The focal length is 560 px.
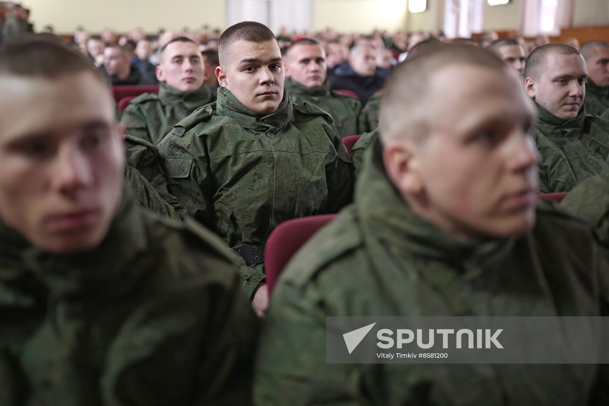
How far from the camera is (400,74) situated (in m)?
1.00

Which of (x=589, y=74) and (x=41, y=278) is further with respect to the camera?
(x=589, y=74)

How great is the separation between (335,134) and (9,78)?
1562 mm

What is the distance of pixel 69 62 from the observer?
2.72 ft

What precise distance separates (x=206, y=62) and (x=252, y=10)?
1469 cm

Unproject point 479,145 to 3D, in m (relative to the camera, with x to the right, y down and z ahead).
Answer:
(0.27, -0.09, 0.86)

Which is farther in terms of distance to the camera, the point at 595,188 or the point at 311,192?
the point at 311,192

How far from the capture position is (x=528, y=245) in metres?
0.98

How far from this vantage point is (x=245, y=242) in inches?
83.4

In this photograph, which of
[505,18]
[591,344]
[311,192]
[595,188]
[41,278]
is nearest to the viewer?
[41,278]

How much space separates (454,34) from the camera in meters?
15.1

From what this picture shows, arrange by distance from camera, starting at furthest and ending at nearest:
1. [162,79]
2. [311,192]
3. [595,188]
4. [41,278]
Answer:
[162,79]
[311,192]
[595,188]
[41,278]

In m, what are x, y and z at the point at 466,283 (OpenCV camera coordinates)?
(0.26, 0.13, 0.92)

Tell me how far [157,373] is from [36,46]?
53 cm

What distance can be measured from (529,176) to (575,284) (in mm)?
240

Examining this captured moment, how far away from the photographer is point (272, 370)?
899mm

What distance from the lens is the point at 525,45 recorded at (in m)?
7.96

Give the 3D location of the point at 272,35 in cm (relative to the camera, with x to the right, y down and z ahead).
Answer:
(-13, -67, 227)

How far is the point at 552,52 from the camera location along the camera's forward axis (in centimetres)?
246

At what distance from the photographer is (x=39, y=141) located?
2.56ft

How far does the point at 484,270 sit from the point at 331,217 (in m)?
0.51

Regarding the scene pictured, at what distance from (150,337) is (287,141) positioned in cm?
138

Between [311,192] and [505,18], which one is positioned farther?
[505,18]
